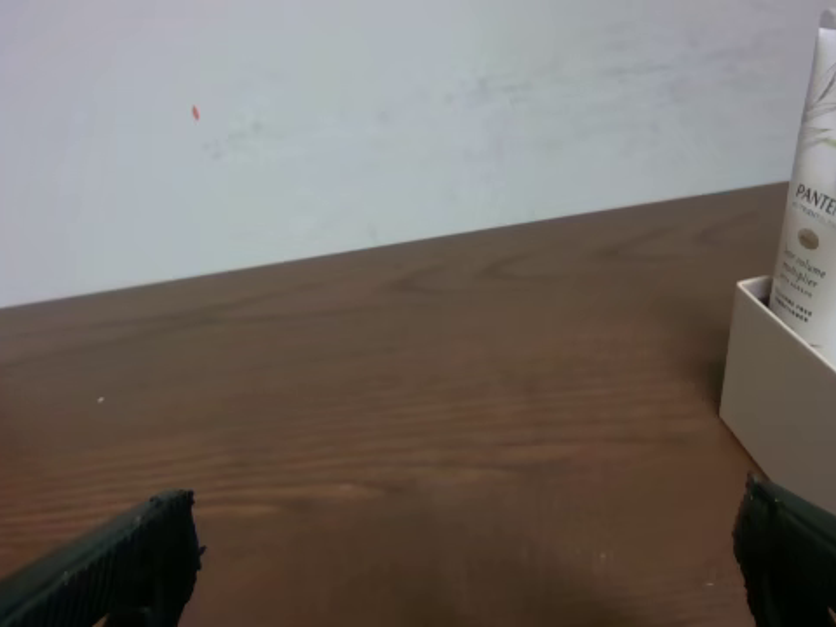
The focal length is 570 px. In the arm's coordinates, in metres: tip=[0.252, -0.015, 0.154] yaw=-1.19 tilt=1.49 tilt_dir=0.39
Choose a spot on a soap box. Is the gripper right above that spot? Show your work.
Soap box: pixel (831, 446)
Going straight down, the gripper lands: below the picture
Gap right in the picture ≈ 0.144 m
Gap up in the picture ≈ 0.107 m
Picture right, in the arm's axes = (cos(yaw), sin(yaw)) = (cos(-1.19), sin(-1.19)) = (0.372, -0.928)
Picture up, in the arm's axes = (-sin(yaw), cos(yaw)) = (0.928, 0.372)
Move = gap right × picture right + gap up × picture up = 0.144 × (0.372, -0.928) + 0.107 × (0.928, 0.372) = (0.153, -0.094) m
New position = tip + move = (0.252, -0.015) + (0.153, -0.094) = (0.405, -0.109) m
Distance to move = √(0.153² + (-0.094)²) = 0.180 m
Lined up (within 0.02 m)? 0.180 ≥ 0.02, so no
